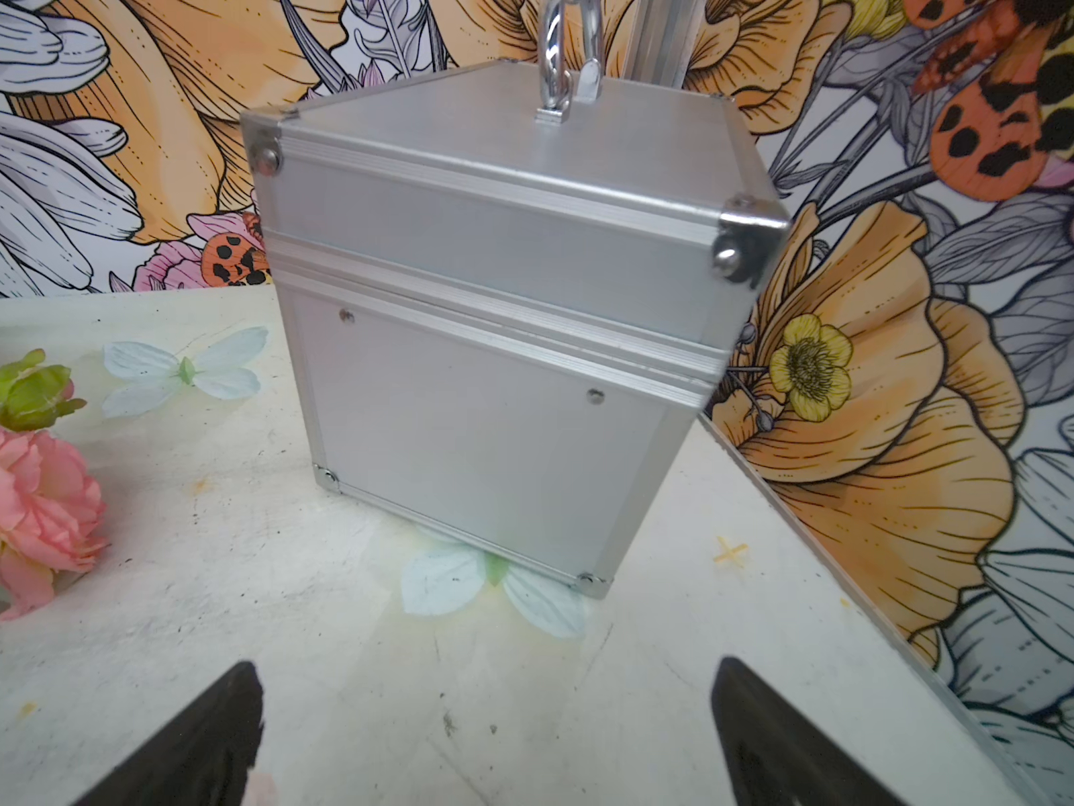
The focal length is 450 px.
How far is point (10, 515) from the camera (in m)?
0.161
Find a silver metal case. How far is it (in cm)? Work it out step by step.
Pixel: (517, 270)
Opposite edges: (255, 183), (722, 373)
Span in pixels = sqrt((722 - 255)^2 + (373 - 183)^2) = 504 px
True span: about 15.6 cm
Distance = focal length * true span / span in pixels = 450 * 15.6 / 504 = 13.9 cm
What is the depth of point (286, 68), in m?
0.329
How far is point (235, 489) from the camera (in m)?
0.240
